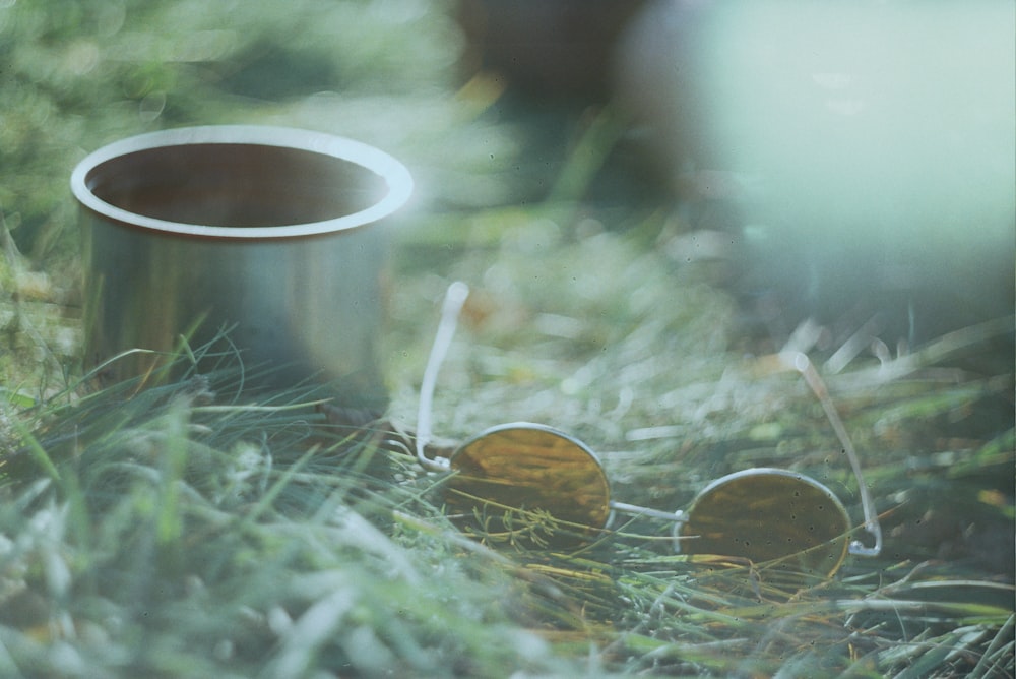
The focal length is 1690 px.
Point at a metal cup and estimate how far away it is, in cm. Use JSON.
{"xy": [239, 253], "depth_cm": 44.3}
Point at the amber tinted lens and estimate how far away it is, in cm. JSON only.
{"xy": [770, 520], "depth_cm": 46.6}
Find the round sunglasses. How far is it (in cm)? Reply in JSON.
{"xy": [582, 506], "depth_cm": 46.9}
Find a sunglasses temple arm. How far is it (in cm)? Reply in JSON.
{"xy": [847, 449], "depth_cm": 53.4}
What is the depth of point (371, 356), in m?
0.48
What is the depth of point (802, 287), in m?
0.65
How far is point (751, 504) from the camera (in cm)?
46.7
